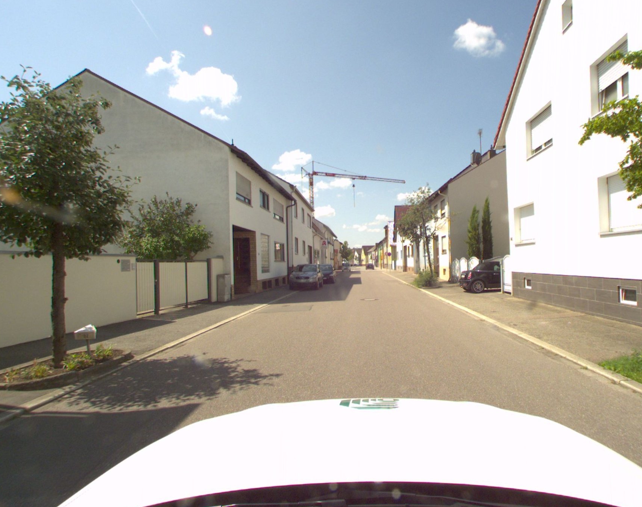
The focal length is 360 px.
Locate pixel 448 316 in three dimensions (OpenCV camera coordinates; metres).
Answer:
(3.54, 1.72, 9.66)

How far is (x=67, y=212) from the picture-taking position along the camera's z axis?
5.63 meters

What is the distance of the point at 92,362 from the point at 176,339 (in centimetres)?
204

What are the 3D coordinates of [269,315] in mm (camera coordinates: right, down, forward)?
(-1507, 1899, 11516)

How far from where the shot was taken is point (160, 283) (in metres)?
12.4

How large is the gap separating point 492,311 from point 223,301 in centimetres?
1042

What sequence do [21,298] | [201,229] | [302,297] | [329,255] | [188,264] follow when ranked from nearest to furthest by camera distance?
[21,298]
[188,264]
[201,229]
[302,297]
[329,255]

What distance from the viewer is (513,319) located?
27.9ft

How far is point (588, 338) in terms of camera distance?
622 centimetres

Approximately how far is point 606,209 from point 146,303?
12730 millimetres

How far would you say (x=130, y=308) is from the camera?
10766 millimetres

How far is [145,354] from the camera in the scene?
699cm

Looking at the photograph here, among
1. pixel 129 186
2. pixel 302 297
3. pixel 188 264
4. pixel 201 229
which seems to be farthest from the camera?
pixel 302 297

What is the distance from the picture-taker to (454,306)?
38.9 feet

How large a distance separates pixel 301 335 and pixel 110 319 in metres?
5.40

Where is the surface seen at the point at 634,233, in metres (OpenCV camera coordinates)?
(6.52, -0.40, 6.84)

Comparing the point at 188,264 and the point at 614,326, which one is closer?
the point at 614,326

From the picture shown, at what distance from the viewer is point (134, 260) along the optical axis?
1097cm

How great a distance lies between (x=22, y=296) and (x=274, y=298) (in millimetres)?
10253

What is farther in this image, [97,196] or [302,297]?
[302,297]

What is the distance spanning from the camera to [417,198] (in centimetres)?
2109

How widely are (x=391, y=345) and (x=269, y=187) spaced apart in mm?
18319

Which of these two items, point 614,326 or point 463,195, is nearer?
point 614,326
